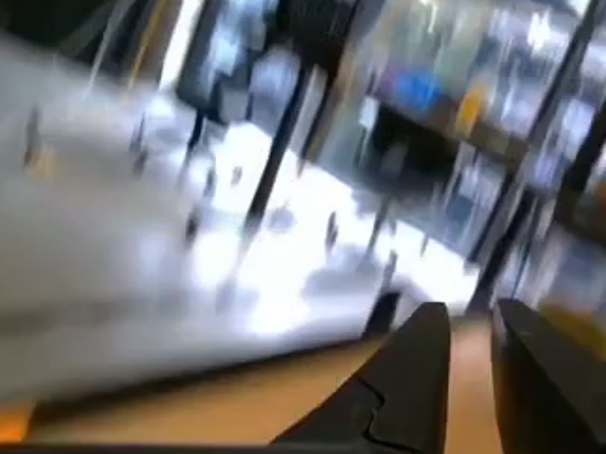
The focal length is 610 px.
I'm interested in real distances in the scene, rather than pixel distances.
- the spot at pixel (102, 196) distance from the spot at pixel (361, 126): 1.29 m
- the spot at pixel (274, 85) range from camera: 3.30 m
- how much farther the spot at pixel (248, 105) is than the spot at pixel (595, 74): 0.65 m
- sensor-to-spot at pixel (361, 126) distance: 3.22 m
